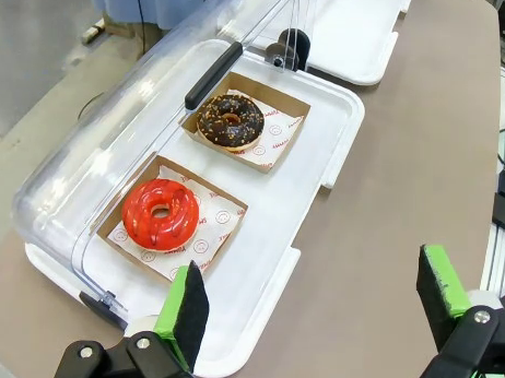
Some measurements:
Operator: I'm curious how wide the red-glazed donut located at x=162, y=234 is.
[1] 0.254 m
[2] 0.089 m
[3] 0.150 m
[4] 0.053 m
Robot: [2]
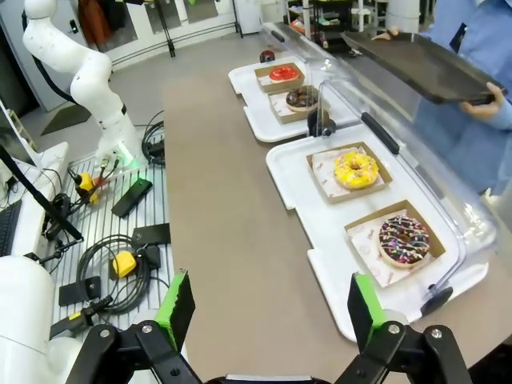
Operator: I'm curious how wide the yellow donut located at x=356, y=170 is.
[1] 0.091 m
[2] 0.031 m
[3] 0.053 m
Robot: [1]
